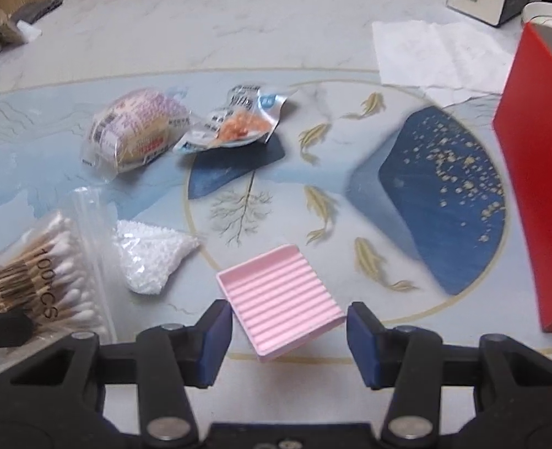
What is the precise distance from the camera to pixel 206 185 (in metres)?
0.30

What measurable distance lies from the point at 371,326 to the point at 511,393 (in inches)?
2.03

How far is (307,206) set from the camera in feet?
0.94

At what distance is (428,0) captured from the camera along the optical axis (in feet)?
1.64

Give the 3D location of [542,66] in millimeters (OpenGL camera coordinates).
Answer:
(187, 110, -228)

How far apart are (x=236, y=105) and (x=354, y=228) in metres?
0.15

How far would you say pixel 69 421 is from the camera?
0.174ft

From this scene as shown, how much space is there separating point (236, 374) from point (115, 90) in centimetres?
32.4

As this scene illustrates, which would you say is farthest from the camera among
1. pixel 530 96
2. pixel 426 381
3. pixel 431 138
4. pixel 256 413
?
pixel 431 138

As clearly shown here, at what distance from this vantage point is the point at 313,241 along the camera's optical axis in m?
0.27

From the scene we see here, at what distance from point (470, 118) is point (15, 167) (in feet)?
1.42

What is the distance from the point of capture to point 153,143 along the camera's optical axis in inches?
12.07

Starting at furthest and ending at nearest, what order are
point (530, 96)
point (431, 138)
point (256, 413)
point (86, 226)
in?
point (431, 138)
point (530, 96)
point (256, 413)
point (86, 226)

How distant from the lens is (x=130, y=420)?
0.20m

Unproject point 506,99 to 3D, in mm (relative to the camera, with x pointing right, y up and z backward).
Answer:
(194, 105, -297)

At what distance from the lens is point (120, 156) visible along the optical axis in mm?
284

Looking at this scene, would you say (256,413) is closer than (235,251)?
Yes

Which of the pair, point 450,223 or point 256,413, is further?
point 450,223

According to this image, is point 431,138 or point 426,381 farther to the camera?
point 431,138

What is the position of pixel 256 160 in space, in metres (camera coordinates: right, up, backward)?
(-0.015, 0.049, -0.315)

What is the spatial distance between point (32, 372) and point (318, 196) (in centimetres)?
23.9

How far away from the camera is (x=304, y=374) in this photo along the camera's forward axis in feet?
0.70

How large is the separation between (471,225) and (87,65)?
45.4 centimetres
